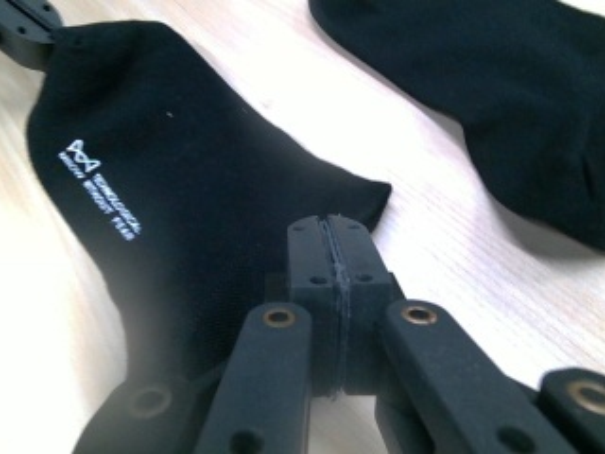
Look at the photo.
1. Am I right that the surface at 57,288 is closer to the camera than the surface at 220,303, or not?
Nope
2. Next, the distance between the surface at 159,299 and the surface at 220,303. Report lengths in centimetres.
1.8
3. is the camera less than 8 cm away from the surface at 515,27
Nope
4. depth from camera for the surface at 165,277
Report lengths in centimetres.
11.8
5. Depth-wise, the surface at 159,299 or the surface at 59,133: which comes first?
surface at 159,299
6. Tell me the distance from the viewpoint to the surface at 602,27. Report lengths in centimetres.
16.3
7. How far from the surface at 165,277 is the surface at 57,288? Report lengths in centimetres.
5.6
